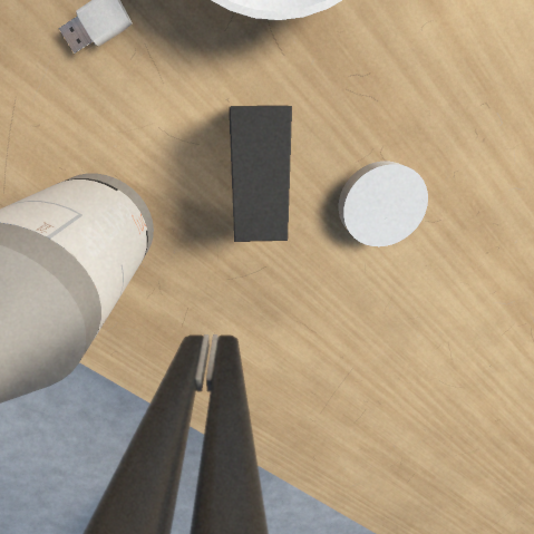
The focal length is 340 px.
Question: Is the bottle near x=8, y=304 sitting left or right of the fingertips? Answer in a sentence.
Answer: Compared with the jaws, the bottle near x=8, y=304 is off to the left.

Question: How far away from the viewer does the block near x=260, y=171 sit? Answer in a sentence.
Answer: Along the camera's viewing axis, the block near x=260, y=171 is 16.7 cm out.

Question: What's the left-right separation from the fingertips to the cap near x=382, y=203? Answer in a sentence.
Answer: In the left-right direction, the cap near x=382, y=203 is displaced from the claw by 9.0 cm right.

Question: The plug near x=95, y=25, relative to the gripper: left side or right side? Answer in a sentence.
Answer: To reach the plug near x=95, y=25, the hand has to go left.

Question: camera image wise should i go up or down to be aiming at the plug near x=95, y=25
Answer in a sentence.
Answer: In this camera frame, the fingers aim at the plug near x=95, y=25 once they move up.

